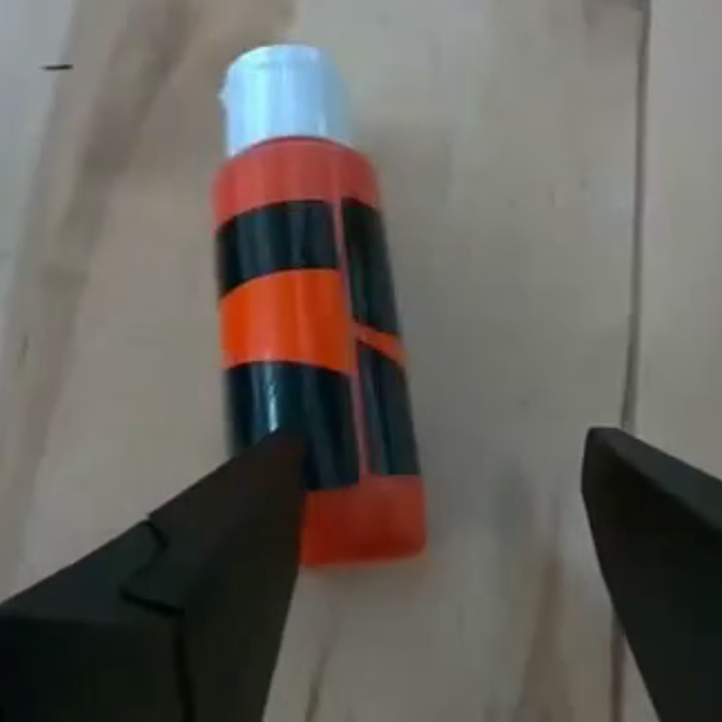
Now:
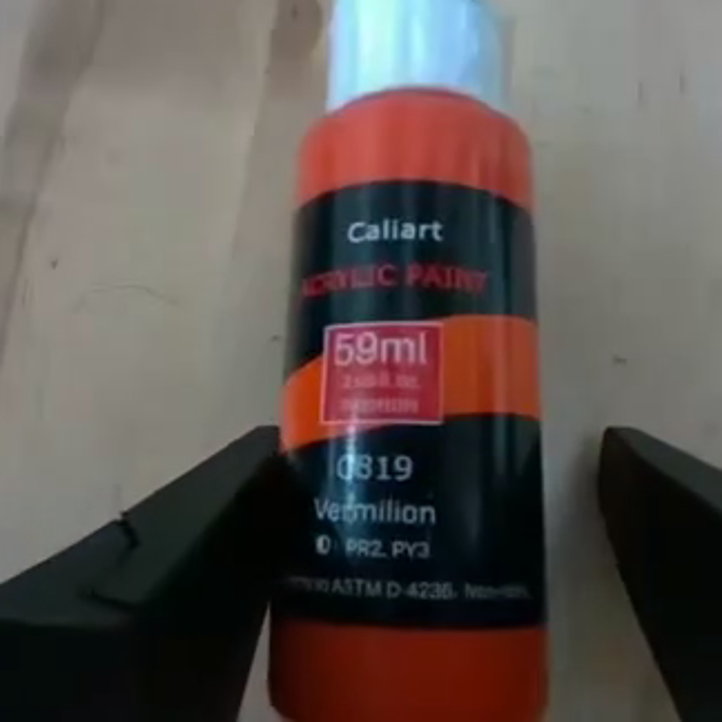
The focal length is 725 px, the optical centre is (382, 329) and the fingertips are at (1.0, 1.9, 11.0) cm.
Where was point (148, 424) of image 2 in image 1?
[160, 446]
